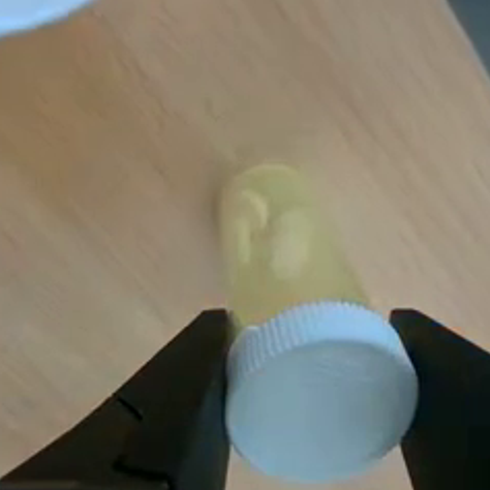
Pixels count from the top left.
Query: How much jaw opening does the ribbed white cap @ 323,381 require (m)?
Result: 0.025 m
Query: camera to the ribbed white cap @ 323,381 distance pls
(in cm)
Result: 8.7 cm
